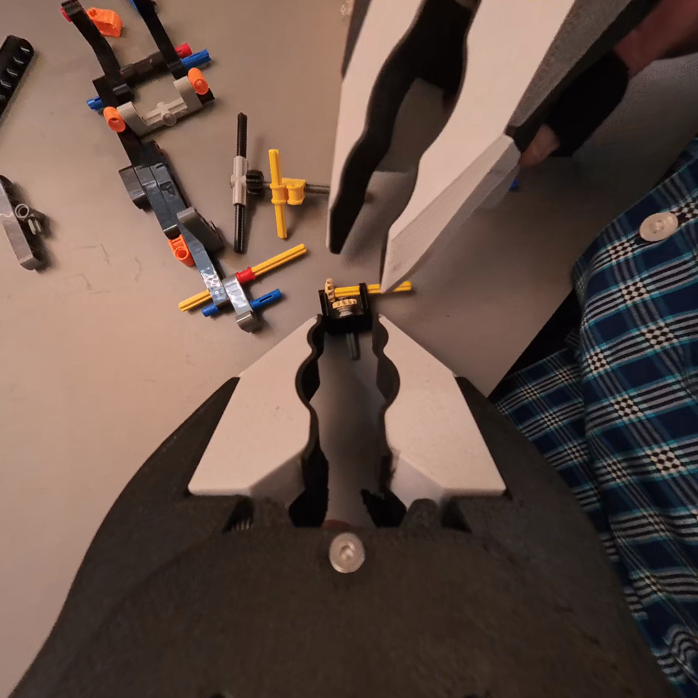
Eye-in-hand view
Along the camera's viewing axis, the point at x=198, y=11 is 175 millimetres out.
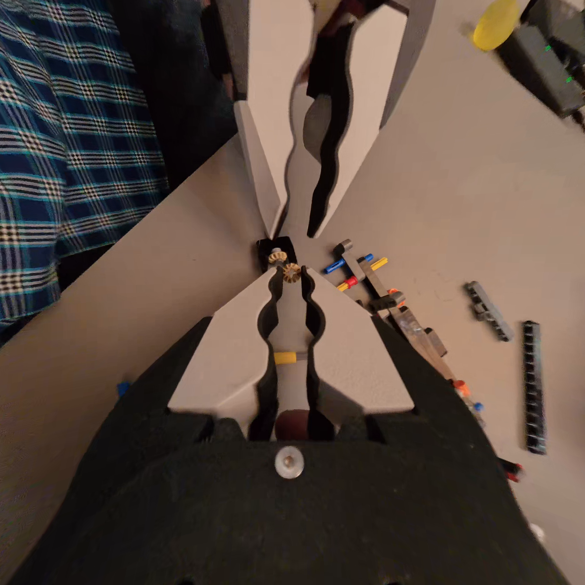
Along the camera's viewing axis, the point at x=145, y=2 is 180 millimetres out.
